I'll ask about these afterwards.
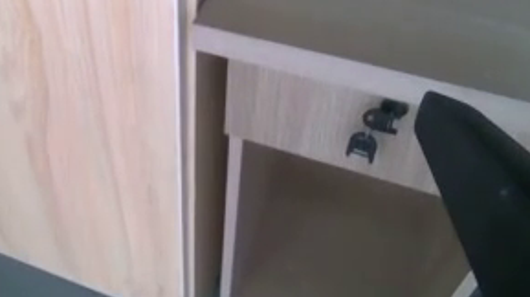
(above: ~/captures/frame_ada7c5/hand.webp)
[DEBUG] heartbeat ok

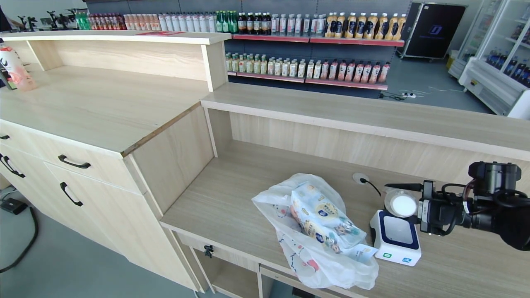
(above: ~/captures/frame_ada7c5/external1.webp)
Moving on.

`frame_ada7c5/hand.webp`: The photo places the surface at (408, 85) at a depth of 0.48 m.
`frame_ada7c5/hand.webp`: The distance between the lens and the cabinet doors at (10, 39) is 0.56 m.
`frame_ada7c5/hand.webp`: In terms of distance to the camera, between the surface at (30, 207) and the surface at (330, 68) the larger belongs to the surface at (30, 207).
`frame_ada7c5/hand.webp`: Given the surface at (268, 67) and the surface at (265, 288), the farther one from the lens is the surface at (265, 288).
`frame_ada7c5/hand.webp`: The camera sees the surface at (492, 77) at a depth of 0.48 m.
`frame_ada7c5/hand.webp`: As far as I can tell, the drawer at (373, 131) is 0.53 m from the camera.
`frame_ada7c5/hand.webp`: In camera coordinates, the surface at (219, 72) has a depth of 0.59 m.
